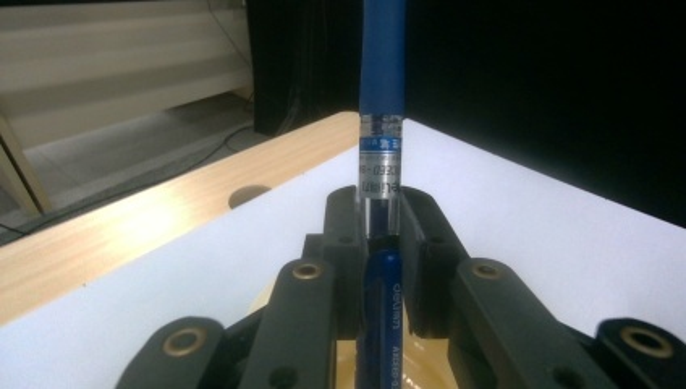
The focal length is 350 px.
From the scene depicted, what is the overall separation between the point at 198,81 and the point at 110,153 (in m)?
0.500

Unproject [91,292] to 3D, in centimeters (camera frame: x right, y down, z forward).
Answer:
(-16.2, 6.3, 22.4)

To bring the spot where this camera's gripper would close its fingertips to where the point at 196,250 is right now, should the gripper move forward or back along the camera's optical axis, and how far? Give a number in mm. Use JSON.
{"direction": "forward", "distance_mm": 148}

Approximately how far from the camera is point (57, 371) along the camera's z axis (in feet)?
0.607

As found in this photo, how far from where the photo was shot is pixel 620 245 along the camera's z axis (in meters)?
0.313

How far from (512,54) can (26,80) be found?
1296 mm

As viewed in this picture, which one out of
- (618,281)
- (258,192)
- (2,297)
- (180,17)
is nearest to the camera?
(2,297)

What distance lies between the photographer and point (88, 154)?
4.871 ft

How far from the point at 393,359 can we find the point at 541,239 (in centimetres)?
27.0

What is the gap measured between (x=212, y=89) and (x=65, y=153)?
67.1 cm

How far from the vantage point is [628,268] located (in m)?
0.290

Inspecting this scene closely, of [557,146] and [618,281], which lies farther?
[557,146]

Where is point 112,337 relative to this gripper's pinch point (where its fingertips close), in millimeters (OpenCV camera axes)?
(-144, 76, 89)

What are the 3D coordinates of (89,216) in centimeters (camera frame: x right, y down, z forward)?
(-22.5, 1.9, 31.0)

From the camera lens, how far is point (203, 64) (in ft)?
4.770

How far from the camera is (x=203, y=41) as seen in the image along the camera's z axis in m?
1.408

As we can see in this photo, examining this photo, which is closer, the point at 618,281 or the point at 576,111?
the point at 618,281

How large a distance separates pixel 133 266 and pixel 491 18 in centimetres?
70.5

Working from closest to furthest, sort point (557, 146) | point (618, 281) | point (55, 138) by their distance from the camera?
1. point (618, 281)
2. point (557, 146)
3. point (55, 138)

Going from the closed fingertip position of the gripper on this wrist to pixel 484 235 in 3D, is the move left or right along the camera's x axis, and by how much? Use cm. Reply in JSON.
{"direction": "right", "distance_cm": 11.4}

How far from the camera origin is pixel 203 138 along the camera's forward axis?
1693 mm

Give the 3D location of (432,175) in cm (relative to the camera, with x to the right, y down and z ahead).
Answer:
(9.5, -2.0, 37.6)

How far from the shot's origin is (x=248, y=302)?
0.231 m

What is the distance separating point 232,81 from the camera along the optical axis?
1.616 m

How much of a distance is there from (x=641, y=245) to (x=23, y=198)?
5.045 ft

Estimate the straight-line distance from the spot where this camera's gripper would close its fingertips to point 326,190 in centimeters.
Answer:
22.5

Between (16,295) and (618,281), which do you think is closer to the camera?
(16,295)
